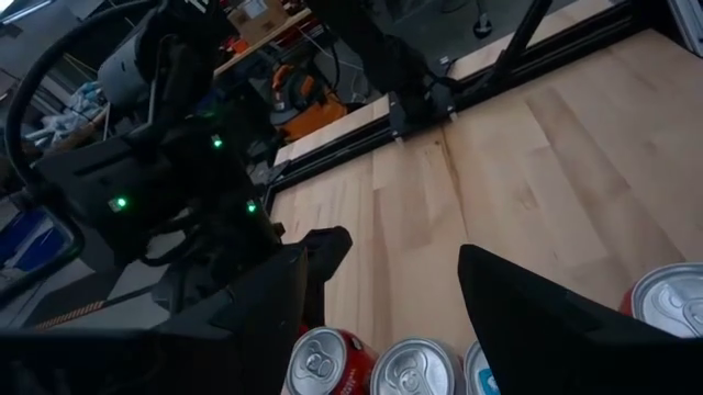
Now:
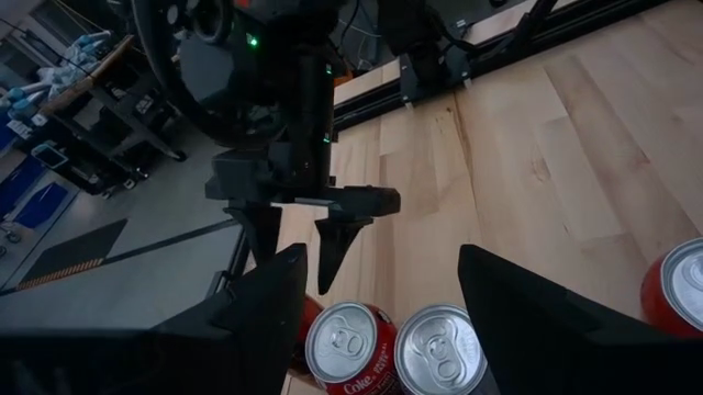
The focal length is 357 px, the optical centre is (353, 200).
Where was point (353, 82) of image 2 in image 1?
[344, 119]
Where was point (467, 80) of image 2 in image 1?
[453, 114]
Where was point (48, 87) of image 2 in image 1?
[52, 133]
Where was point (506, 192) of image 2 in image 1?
[496, 221]
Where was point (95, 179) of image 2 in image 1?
hidden
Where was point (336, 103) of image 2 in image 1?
[328, 141]
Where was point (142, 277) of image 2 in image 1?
[142, 318]
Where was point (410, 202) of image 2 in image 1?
[403, 234]
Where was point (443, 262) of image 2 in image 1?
[438, 294]
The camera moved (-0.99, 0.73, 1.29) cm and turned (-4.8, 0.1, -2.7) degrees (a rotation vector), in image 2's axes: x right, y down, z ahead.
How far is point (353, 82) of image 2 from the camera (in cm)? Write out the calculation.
Match in image 1: (344, 119)
Lens distortion: small
Without the rotation = (344, 119) rotated by (4.8, -0.1, 2.7) degrees = (348, 87)
Disparity in x = 348 - 353 = -5 px, too small to triangulate
Estimated depth ≈ 80.5 cm
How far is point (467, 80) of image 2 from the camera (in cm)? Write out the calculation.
Match in image 1: (453, 114)
Lens distortion: small
Without the rotation = (453, 114) rotated by (4.8, -0.1, 2.7) degrees = (459, 87)
Disparity in x = 459 - 467 = -8 px, too small to triangulate
Estimated depth ≈ 59.5 cm
